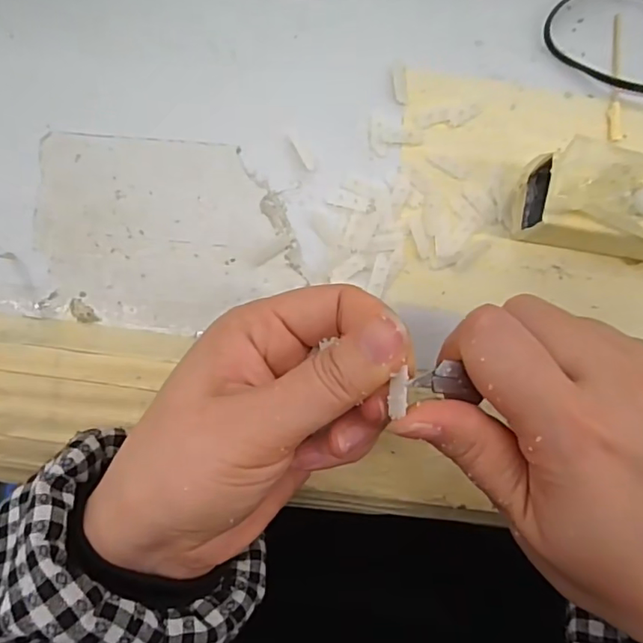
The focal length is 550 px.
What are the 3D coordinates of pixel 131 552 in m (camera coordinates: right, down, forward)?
(-0.063, 0.076, 0.176)

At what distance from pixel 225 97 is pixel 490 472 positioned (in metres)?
0.197

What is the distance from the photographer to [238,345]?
184 millimetres

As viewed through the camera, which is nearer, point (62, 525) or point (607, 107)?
point (62, 525)

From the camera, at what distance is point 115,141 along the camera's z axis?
25.1 cm

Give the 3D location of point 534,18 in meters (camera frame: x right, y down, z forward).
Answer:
(0.098, -0.139, 0.259)

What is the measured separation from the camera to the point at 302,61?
25.5cm

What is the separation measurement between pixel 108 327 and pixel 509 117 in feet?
0.678

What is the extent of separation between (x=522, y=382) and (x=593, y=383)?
0.80 inches

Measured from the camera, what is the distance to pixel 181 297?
0.248 meters

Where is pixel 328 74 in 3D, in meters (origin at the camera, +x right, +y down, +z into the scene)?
(0.002, -0.113, 0.256)

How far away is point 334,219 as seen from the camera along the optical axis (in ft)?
0.822

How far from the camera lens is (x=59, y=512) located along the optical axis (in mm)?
175

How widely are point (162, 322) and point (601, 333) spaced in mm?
176

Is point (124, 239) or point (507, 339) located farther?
point (124, 239)

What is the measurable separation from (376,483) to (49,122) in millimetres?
222

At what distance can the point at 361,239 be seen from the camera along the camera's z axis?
248 millimetres

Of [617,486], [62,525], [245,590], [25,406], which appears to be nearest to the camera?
[617,486]

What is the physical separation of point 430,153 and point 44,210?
178 millimetres

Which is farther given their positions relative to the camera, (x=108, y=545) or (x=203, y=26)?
(x=203, y=26)

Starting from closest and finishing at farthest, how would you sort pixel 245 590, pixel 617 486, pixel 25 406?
pixel 617 486 → pixel 245 590 → pixel 25 406

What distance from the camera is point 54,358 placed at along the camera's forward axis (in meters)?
0.239

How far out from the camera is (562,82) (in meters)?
0.259
